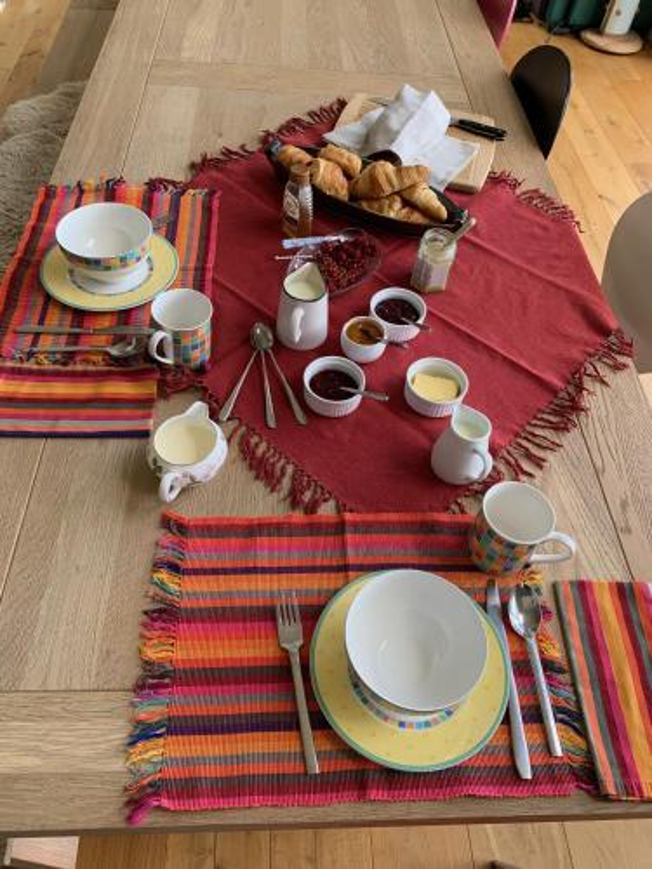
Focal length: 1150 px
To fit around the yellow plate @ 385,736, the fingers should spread 0.6 feet.
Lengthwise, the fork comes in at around 0.6 feet.
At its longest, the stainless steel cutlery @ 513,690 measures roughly 0.7 feet.
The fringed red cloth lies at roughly 5.2 feet from the camera.
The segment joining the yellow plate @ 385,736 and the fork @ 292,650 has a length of 0.4 feet.
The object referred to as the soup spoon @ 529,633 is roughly 0.6 feet long.
